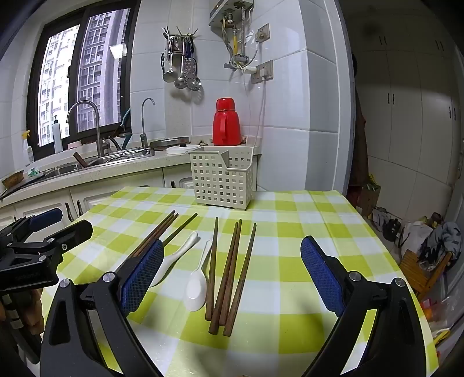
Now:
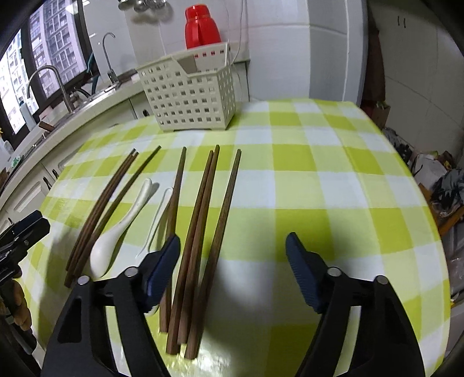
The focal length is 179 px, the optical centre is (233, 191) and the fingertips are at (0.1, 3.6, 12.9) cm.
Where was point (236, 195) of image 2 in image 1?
[254, 248]
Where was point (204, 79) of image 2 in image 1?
[237, 173]
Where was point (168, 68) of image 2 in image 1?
[214, 159]
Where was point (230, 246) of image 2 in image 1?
[252, 274]
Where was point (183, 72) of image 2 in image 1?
[224, 165]
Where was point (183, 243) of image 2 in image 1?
[221, 270]
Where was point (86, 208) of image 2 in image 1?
[132, 241]
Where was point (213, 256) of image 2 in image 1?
[242, 277]
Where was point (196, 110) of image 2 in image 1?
[227, 193]
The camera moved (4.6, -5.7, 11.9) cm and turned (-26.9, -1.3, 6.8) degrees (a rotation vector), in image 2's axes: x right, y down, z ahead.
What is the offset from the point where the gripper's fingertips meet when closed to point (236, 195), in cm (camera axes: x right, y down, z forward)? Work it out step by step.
Same point in image 1: (254, 248)
Lens distortion: too large to triangulate
Depth by eye ~ 20.0 cm
Right of the camera ~ 0.4 cm
Down from the camera ~ 0.3 cm
From the fingertips = (right, down, depth) - fingertips = (0.4, 0.3, 20.0) - (0.1, 3.6, 12.9) = (0.3, -3.3, 7.1) cm
Between the fingers? no
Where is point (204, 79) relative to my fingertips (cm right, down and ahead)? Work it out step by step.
Same point in image 1: (237, 173)
Lens distortion: too large to triangulate
Depth by eye ~ 22.4 cm
Right of the camera ~ -4.3 cm
Down from the camera ~ -16.6 cm
From the fingertips = (right, down, depth) - fingertips = (-4.3, -16.6, 22.4) - (0.1, 3.6, 12.9) = (-4.4, -20.2, 9.5) cm
Between the fingers? no
